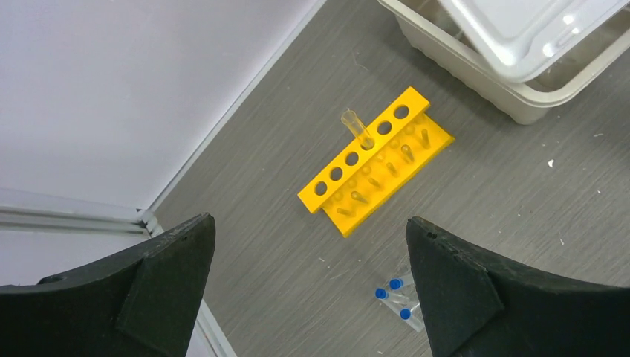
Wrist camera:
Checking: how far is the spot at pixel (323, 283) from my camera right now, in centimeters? 54.3 centimeters.
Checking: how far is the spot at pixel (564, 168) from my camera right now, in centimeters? 43.2 centimeters.
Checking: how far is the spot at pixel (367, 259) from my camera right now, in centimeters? 52.0 centimeters.
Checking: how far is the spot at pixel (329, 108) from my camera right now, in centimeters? 60.5 centimeters.
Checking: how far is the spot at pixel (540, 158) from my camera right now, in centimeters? 44.7 centimeters.
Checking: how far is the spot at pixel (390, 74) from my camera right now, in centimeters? 56.7 centimeters.
